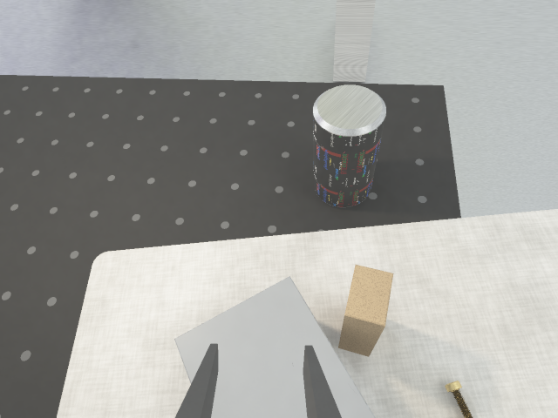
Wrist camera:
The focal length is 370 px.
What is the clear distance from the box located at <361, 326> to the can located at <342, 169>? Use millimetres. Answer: 112 millimeters
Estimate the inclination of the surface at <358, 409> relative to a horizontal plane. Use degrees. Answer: 0 degrees
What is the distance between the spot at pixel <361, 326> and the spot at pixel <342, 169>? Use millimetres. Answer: 155 millimeters
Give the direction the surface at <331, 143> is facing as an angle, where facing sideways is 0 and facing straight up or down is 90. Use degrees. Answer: 0 degrees
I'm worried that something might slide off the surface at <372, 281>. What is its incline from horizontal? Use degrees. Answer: 0 degrees
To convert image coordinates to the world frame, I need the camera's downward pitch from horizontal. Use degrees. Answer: 57 degrees
